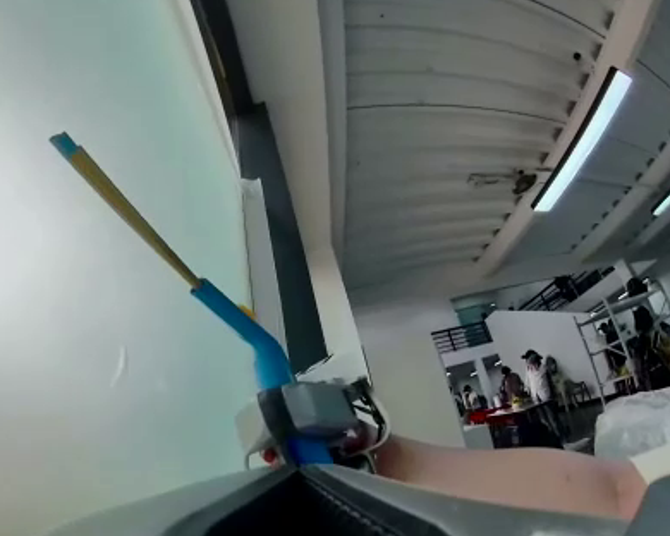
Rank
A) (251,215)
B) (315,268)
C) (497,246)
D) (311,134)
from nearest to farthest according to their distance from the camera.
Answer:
1. (251,215)
2. (311,134)
3. (315,268)
4. (497,246)

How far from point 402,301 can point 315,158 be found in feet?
6.758

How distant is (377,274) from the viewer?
2774 millimetres

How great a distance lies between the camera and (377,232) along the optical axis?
2235 mm

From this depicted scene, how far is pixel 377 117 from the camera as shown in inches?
56.60

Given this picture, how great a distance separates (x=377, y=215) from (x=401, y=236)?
0.396 metres

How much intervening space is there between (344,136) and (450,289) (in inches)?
89.29

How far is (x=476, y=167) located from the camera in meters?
1.873

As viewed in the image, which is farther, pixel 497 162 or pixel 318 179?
pixel 497 162

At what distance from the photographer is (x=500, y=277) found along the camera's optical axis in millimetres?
3085

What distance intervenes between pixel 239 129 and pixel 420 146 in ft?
4.010

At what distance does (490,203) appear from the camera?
7.345 feet

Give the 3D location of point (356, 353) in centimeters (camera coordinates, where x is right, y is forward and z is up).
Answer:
(12.3, 134.2, -45.1)

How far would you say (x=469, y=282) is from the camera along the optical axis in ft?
9.865

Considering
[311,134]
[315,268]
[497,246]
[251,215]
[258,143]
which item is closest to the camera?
[251,215]

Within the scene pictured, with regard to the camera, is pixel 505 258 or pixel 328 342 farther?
pixel 505 258

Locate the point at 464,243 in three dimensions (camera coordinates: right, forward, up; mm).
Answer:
(1344, 2676, 295)

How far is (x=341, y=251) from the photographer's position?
6.685ft

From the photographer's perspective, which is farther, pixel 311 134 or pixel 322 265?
pixel 322 265

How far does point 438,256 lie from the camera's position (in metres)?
2.785

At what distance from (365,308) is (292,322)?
2419 millimetres

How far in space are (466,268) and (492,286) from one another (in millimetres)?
404

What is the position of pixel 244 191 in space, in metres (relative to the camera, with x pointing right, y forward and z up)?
(-0.213, 0.617, 0.193)
